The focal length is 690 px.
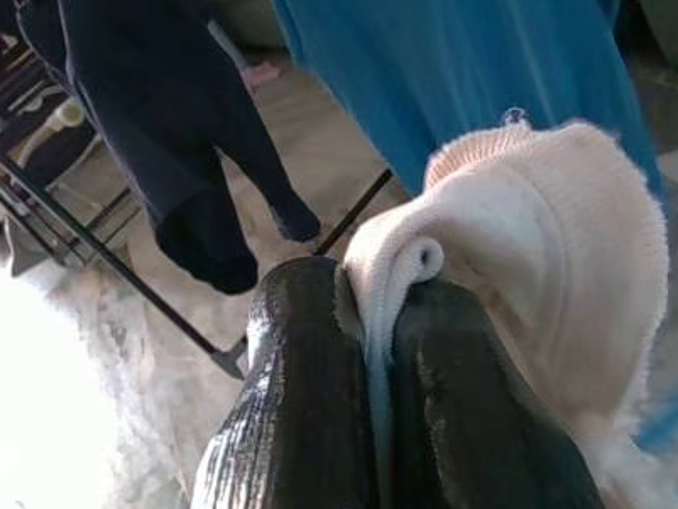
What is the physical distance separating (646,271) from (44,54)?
0.587 metres

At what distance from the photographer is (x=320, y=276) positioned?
3.21 inches

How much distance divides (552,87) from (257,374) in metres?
0.876

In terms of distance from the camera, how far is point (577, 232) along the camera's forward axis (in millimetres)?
98

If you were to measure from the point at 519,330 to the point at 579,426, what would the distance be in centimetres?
2.1

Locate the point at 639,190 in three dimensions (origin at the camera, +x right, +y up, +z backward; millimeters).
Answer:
(43, 9, -98)

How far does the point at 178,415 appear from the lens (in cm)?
115.5

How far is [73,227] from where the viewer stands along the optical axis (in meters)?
1.049

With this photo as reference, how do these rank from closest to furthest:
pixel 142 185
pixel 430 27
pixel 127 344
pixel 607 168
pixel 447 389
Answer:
pixel 447 389
pixel 607 168
pixel 142 185
pixel 430 27
pixel 127 344

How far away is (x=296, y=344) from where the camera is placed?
0.069 meters

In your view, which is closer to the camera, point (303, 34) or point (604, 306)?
point (604, 306)

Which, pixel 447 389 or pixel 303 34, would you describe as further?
pixel 303 34

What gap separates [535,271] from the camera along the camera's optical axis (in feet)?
0.321

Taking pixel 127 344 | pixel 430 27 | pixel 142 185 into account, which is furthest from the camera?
pixel 127 344

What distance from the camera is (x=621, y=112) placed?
897 millimetres

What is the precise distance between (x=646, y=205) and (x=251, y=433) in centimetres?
6.8

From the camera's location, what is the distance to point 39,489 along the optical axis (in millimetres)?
1170

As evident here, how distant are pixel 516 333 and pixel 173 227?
1.529 ft

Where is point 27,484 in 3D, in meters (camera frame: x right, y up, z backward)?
(-0.556, -0.411, -1.192)

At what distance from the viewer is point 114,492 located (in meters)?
1.096

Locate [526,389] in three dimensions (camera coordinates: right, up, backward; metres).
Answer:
(0.018, -0.013, -0.066)

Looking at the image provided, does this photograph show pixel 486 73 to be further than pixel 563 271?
Yes

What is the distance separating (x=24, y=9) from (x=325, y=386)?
588mm
